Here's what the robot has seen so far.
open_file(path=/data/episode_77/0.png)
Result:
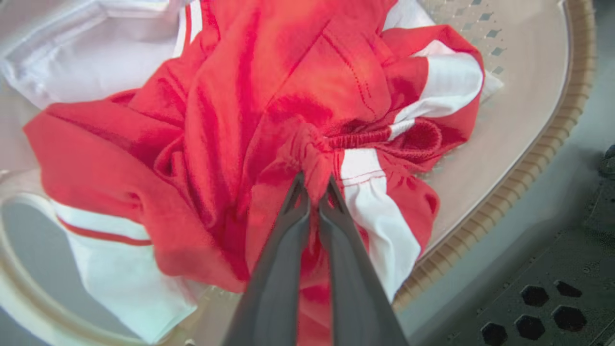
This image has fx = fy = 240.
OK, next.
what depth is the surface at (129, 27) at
0.147 metres
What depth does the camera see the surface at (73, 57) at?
0.133 metres
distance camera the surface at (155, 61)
0.163 metres
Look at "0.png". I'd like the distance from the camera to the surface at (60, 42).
0.124 metres
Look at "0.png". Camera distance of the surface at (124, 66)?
0.155 metres
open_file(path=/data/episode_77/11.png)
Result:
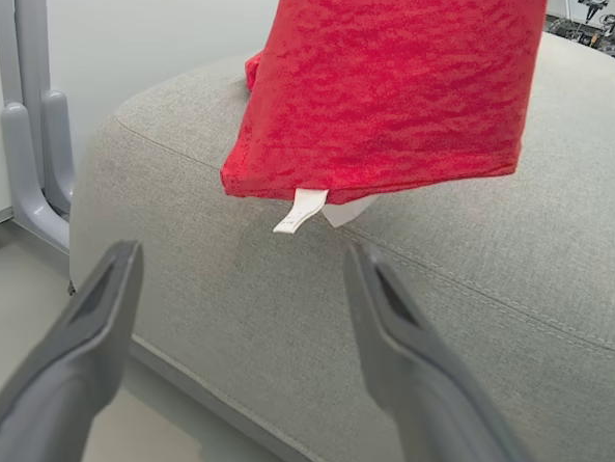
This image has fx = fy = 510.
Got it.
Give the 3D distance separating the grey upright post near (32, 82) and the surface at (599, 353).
0.734 metres
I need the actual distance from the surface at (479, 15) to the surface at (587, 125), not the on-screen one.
0.447 metres
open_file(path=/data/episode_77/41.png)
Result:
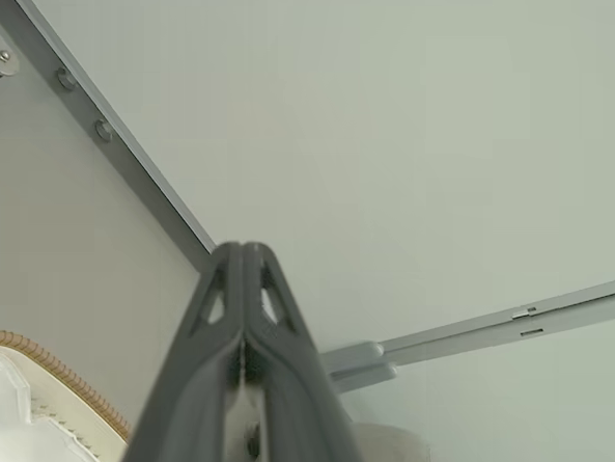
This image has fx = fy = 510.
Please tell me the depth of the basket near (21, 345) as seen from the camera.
0.391 metres
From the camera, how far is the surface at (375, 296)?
0.927 metres
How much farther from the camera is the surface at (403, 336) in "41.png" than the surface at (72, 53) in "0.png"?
0.844 metres
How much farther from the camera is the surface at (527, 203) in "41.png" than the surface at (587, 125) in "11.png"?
0.181 metres
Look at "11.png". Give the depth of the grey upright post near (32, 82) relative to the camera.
0.686 metres
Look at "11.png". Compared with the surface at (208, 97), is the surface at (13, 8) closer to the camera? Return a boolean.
false
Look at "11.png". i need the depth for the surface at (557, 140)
0.549 metres
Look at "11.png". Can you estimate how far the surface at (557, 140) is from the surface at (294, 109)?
0.370 metres
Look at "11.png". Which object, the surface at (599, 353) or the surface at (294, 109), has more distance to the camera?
the surface at (599, 353)
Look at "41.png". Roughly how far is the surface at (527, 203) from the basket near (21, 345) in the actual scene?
0.716 metres
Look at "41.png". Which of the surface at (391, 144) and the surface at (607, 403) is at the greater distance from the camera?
the surface at (607, 403)
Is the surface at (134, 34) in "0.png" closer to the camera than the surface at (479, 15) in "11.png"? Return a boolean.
true
